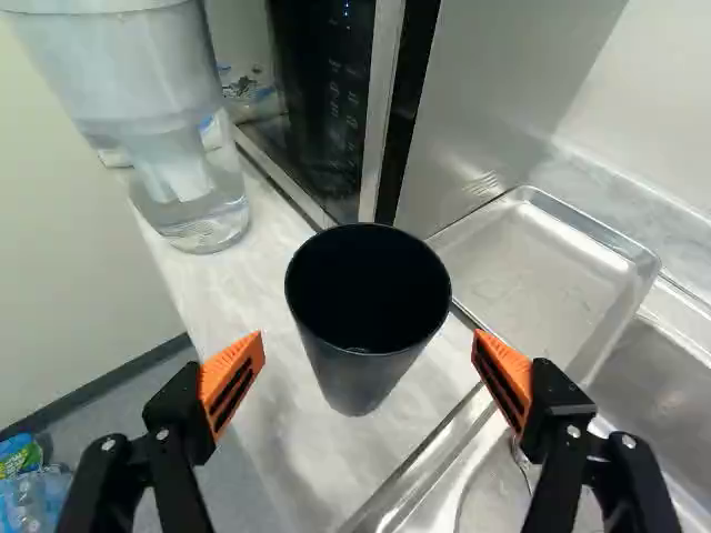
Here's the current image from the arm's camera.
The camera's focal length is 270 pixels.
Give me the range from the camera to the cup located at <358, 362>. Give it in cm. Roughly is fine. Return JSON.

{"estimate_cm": 12}

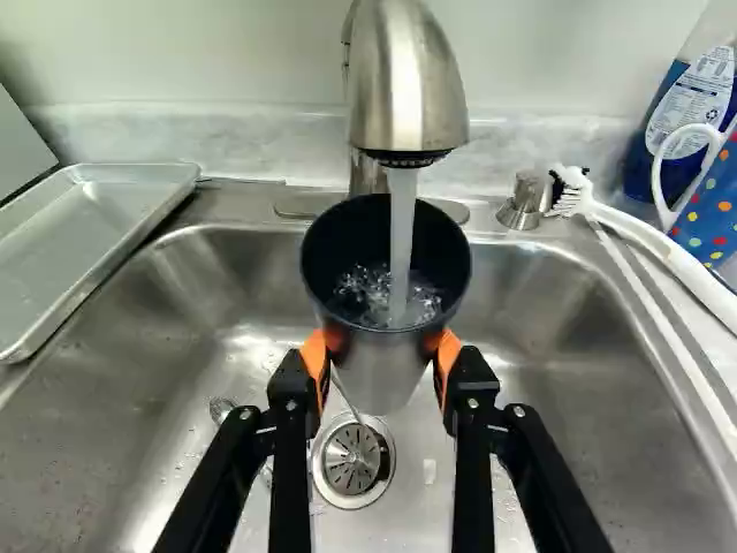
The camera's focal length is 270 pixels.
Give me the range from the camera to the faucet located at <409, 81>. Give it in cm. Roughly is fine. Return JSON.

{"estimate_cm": 10}

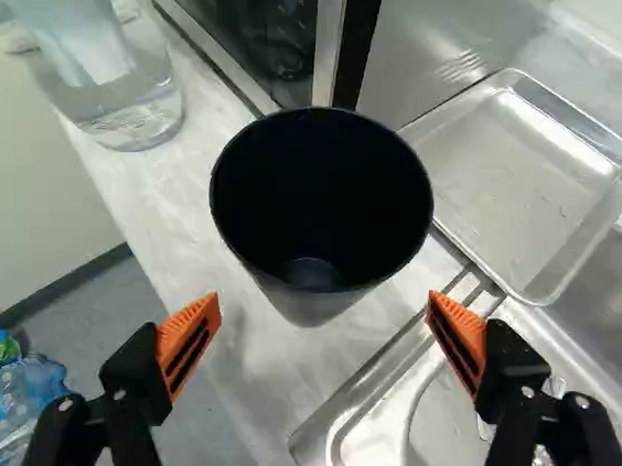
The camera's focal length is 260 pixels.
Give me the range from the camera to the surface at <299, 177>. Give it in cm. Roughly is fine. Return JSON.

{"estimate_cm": 16}

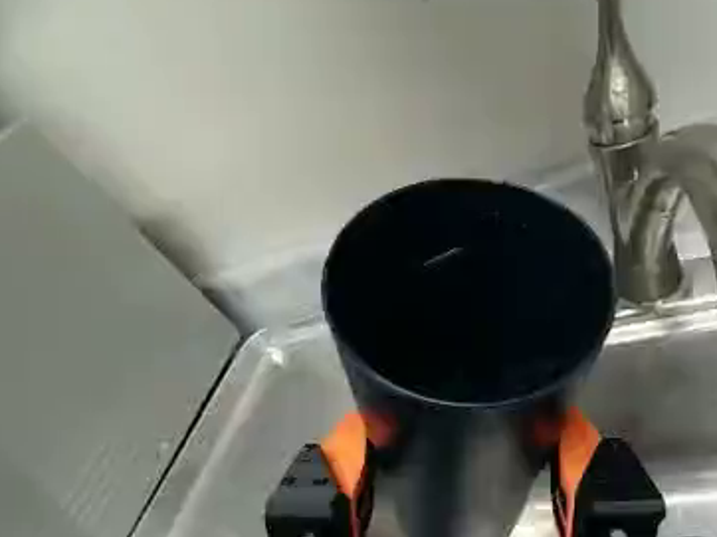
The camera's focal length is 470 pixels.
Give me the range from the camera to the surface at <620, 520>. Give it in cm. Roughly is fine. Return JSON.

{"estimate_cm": 11}

